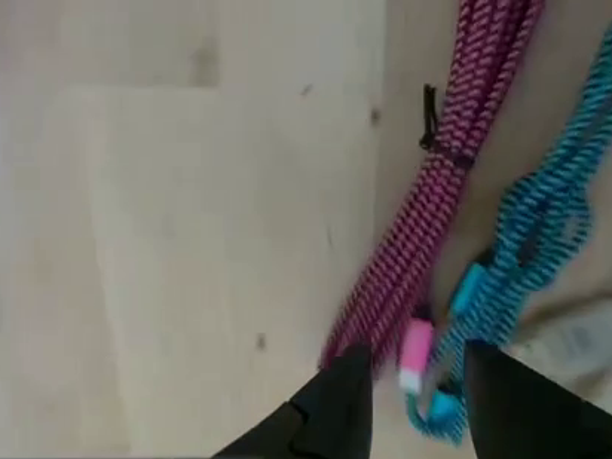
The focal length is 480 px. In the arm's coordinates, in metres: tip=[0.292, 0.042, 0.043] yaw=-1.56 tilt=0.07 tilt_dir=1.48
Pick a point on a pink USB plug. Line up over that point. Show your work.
Pink USB plug: at (415, 354)
Spot straight below the gripper: (413, 280)
Error right in the picture ≈ 0.001 m
Error up in the picture ≈ -0.024 m
Picture right, in the arm's axes = (cos(yaw), sin(yaw)) = (cos(-1.56), sin(-1.56)) = (0.011, -1.000)
Picture up, in the arm's axes = (-sin(yaw), cos(yaw)) = (1.000, 0.011)
Move = error right * picture right + error up * picture up = 0.001 * (0.011, -1.000) + (-0.024) * (1.000, 0.011) = (-0.024, -0.001) m
Goal = tip + move = (0.292, 0.042) + (-0.024, -0.001) = (0.268, 0.041) m
Length of the move = sqrt((-0.024)^2 + (-0.001)^2) = 0.024 m
Lined up already (within 0.02 m)? 0.024 >= 0.02, so no
